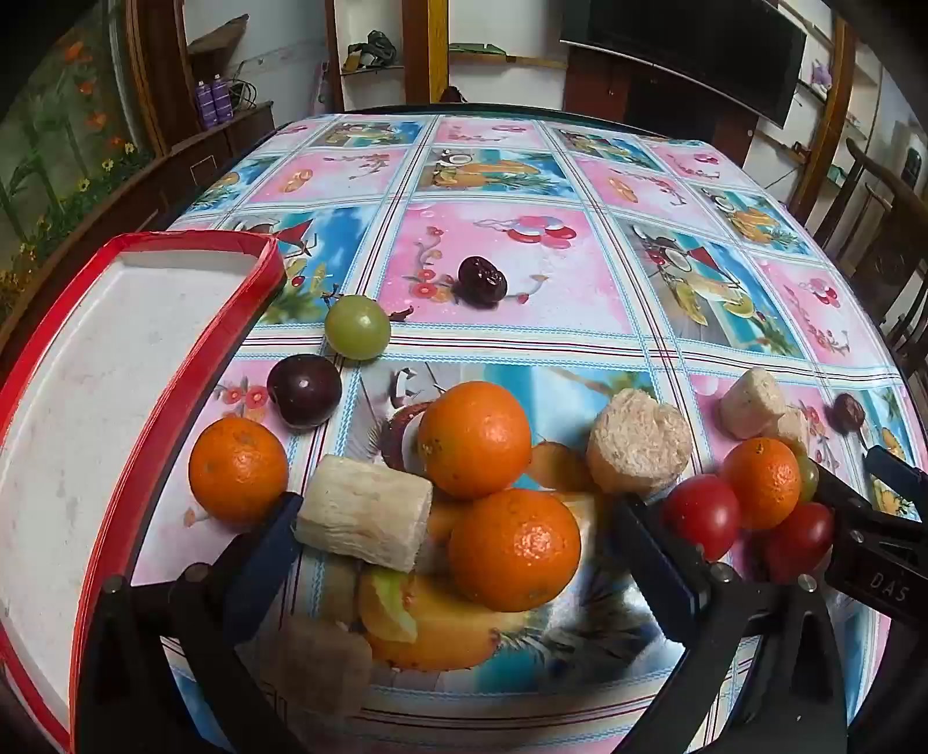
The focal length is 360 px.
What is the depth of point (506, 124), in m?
0.377
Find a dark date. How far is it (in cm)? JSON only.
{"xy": [482, 280], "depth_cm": 15.6}
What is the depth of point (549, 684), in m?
0.078
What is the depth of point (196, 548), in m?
0.097
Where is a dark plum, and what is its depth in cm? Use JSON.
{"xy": [303, 390], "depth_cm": 11.4}
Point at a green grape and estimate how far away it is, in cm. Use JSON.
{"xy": [356, 327], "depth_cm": 13.0}
